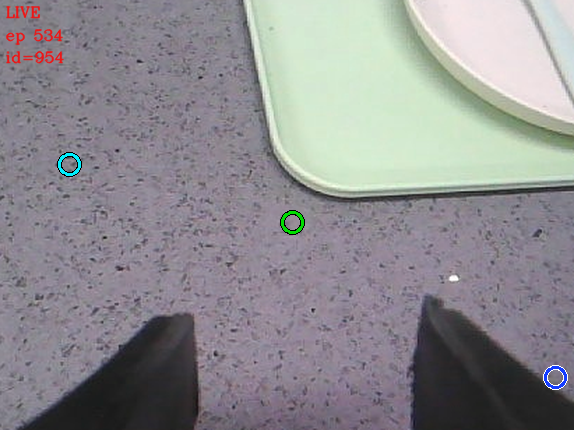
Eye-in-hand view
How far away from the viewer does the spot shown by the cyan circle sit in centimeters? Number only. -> 30.7
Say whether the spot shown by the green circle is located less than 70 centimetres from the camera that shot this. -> Yes.
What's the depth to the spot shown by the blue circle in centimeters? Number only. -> 28.8
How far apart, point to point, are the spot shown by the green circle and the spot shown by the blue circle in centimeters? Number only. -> 12.9
